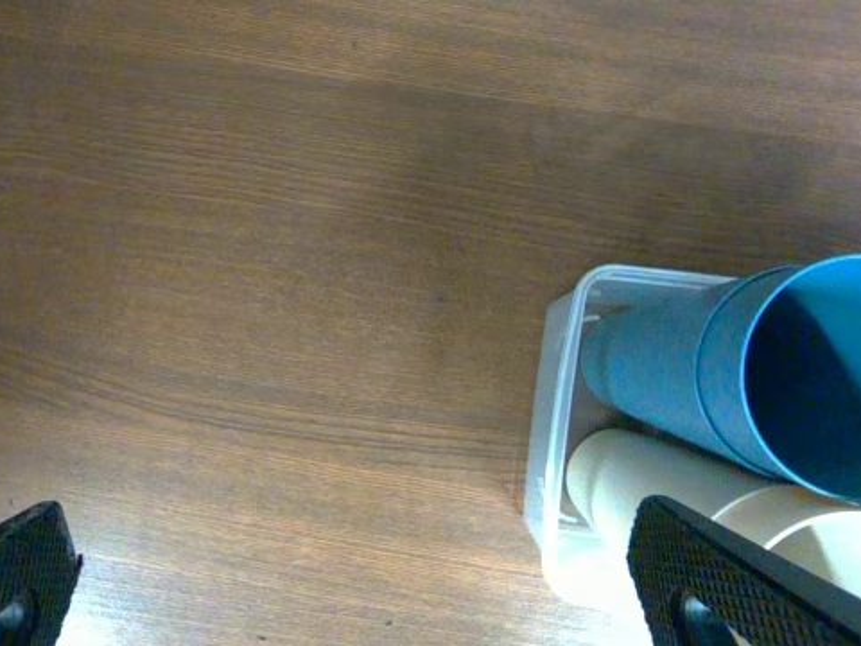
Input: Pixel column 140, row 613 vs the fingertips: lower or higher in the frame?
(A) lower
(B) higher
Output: (A)
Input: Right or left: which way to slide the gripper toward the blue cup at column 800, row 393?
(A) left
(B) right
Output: (B)
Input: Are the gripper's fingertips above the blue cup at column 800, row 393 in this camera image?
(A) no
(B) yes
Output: (A)
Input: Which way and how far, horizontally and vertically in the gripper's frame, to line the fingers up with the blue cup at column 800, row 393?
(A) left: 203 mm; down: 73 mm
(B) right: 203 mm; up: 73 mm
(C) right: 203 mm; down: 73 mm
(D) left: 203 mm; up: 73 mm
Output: (C)
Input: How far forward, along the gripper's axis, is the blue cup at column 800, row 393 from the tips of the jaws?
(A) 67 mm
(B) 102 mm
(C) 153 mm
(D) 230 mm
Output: (C)
